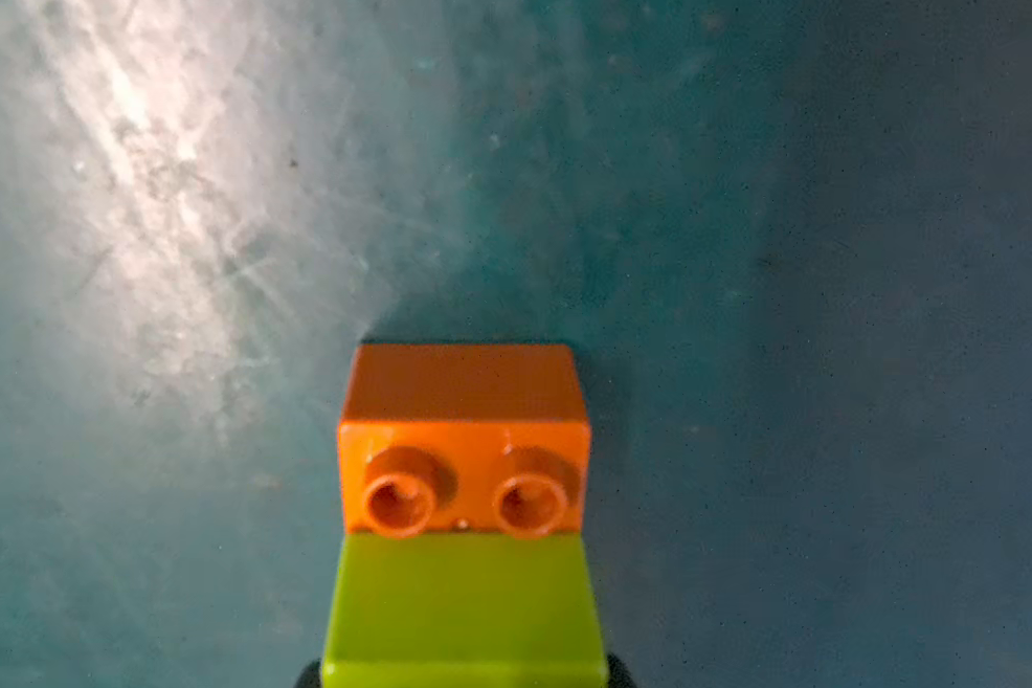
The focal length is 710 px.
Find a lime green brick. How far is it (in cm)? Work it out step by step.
Location: (465, 661)
Opposite edges: (323, 660), (606, 663)
Size in the image = √((606 − 323)² + (663 − 660)²) = 283 px
Actual size ≈ 3.1 cm
Depth = focal length × actual size ÷ size in the image = 710 × 3.1 ÷ 283 = 7.8 cm
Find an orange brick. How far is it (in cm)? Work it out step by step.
Location: (465, 421)
Opposite edges: (338, 440), (588, 440)
Size in the image = 588 − 338 = 250 px
Actual size ≈ 3.0 cm
Depth = focal length × actual size ÷ size in the image = 710 × 3.0 ÷ 250 = 8.5 cm
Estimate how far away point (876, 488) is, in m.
0.115
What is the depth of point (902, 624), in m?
0.128
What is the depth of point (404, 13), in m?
0.085
